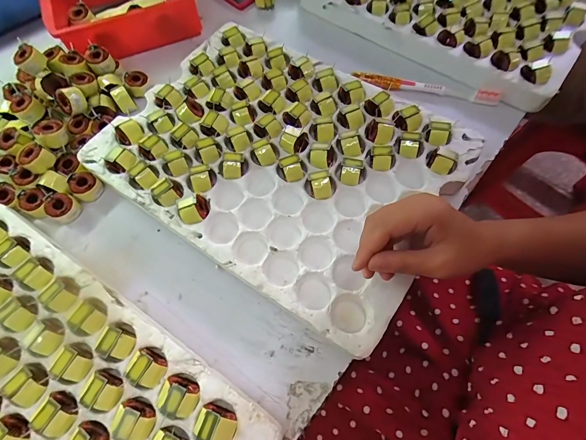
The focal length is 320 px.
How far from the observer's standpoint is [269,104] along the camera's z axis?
383mm

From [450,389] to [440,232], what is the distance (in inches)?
7.83

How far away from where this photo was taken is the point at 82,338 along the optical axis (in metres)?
0.286

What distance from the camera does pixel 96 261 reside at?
1.141 ft

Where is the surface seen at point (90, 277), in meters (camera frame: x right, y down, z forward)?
(-0.195, 0.056, 0.306)

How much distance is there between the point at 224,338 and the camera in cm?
31.0

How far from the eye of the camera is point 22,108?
0.383 m

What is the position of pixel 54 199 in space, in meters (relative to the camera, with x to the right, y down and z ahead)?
(-0.262, -0.022, 0.351)

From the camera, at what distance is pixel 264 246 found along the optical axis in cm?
33.7

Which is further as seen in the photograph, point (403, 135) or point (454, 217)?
point (403, 135)

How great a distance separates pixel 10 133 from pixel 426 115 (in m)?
0.482

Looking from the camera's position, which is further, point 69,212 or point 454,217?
point 69,212

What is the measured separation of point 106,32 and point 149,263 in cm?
33.6

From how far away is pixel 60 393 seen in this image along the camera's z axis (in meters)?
0.269

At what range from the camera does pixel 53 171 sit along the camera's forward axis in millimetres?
359

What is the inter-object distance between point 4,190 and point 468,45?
585mm

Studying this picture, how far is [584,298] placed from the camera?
0.844 feet

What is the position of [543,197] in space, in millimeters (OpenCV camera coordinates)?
(902, -82, 1147)

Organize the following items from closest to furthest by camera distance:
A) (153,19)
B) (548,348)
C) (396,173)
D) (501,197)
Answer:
1. (548,348)
2. (396,173)
3. (153,19)
4. (501,197)

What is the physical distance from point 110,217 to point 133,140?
0.092 m

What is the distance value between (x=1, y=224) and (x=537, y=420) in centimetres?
50.0

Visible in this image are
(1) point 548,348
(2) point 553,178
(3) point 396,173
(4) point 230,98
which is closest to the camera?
(1) point 548,348

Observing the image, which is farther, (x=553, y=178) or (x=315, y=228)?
(x=553, y=178)
